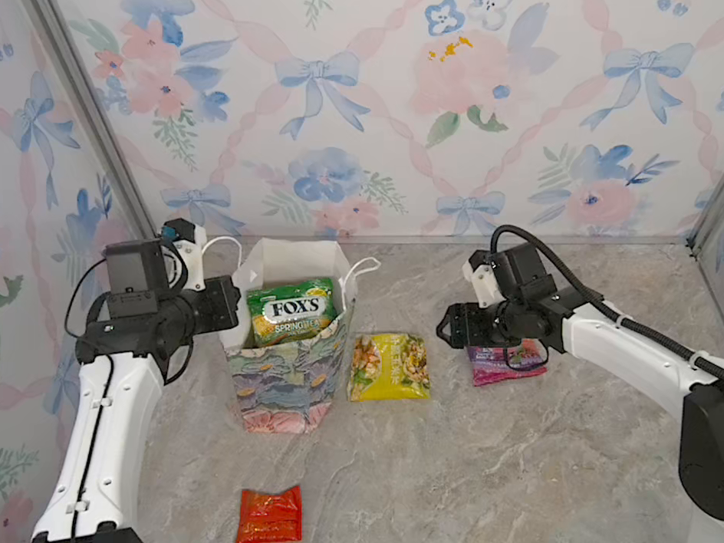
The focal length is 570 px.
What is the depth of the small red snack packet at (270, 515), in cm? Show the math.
Physical span ≈ 9.5 cm
Opposite edges: (237, 516), (302, 514)
Apparent span = √((302 − 237)² + (516 − 514)²) = 65 px
Distance from the camera = focal length × physical span ÷ apparent span = 570 × 9.5 ÷ 65 = 83.3 cm
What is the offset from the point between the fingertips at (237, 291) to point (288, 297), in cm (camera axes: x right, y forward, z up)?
6.5, 5.0, -0.7
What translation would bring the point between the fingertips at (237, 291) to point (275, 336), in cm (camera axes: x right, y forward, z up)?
4.9, 2.7, -6.5
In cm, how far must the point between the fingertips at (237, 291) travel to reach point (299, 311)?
9.9
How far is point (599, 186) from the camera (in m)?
1.17
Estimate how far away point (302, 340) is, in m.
0.77
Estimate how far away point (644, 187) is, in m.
1.17
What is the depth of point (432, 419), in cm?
96.9
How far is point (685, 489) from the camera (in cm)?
55.5
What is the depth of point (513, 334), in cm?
79.0
